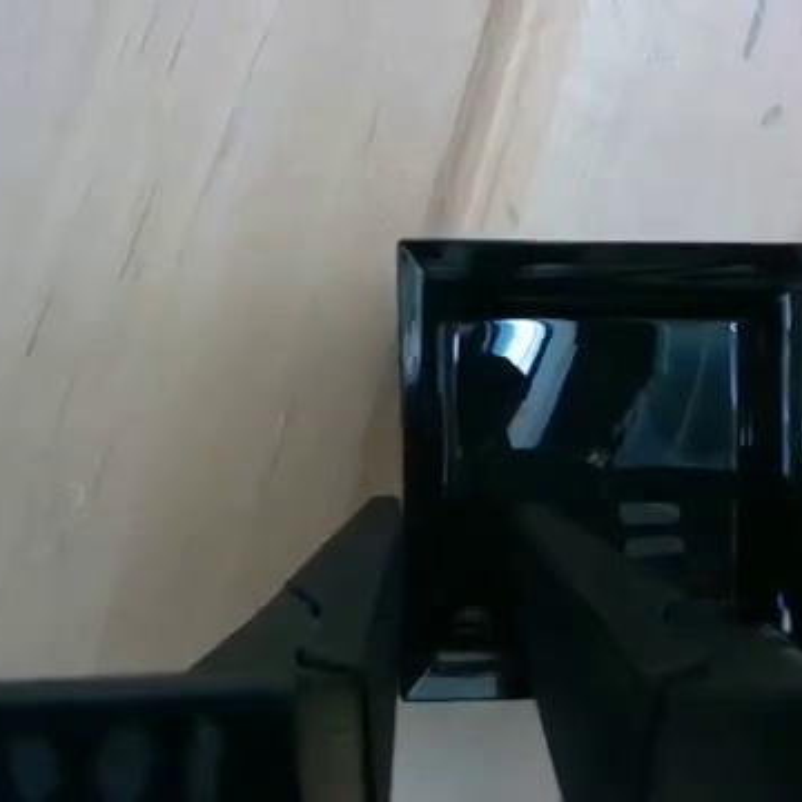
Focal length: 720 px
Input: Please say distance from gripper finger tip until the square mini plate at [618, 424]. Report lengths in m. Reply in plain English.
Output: Measured at the fingertips, my distance to the square mini plate at [618, 424] is 0.028 metres.
